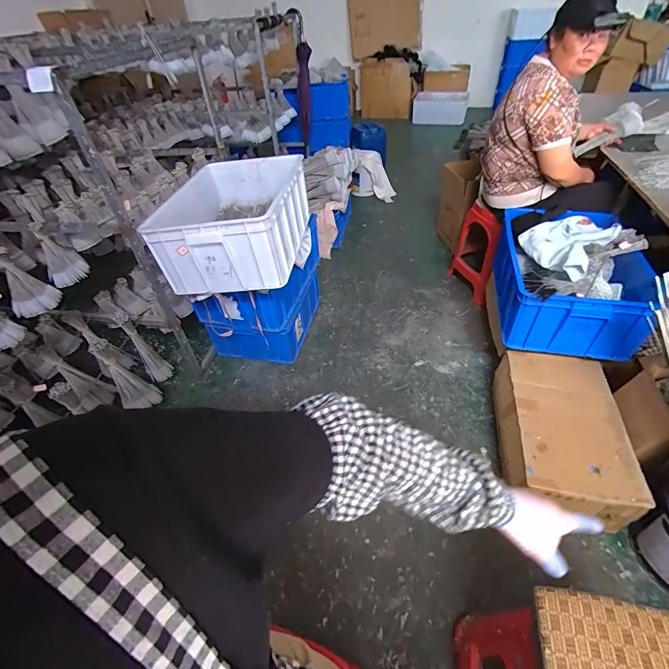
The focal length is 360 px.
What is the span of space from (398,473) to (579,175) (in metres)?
1.403

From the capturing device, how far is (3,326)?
2.977ft

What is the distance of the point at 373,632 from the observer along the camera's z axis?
0.939 m

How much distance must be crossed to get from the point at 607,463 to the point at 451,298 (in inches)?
39.62

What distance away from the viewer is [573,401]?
3.811 ft

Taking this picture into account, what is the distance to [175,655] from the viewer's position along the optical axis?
18.7 cm

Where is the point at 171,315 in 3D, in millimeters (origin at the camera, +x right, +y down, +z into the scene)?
(-615, -74, 1368)

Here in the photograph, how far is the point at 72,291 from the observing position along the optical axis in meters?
1.520

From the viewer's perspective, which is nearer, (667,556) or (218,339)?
(667,556)

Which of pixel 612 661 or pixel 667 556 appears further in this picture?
pixel 667 556

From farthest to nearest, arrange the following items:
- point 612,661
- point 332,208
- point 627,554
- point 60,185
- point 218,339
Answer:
point 332,208
point 218,339
point 60,185
point 627,554
point 612,661

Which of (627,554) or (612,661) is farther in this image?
(627,554)

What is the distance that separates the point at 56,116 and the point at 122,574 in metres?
1.637

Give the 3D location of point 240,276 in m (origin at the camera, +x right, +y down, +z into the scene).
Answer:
(-0.284, -0.175, 1.094)

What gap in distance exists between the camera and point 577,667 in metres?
0.485

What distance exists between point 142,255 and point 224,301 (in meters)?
0.323

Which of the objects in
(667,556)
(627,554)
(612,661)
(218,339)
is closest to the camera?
(612,661)

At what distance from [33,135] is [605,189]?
6.453 feet

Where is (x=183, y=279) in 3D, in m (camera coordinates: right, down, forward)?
(-0.464, -0.168, 1.115)

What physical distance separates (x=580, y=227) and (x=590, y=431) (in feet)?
2.149

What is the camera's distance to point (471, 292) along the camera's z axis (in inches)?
73.92

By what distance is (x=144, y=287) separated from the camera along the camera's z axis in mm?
1524

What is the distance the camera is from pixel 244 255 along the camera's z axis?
3.417ft
